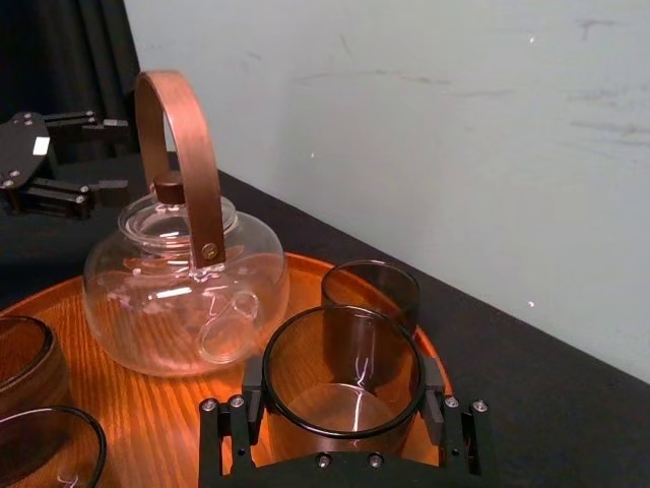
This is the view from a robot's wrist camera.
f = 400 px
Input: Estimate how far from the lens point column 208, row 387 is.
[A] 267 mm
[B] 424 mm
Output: A
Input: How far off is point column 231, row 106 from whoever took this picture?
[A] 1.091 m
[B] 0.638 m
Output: B
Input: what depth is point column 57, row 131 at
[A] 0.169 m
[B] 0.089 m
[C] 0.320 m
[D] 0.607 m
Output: C
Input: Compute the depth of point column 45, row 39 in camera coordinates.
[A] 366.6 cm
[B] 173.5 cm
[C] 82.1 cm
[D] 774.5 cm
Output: C
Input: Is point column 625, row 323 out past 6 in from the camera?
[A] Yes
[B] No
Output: A
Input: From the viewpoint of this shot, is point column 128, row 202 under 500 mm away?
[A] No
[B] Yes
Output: B
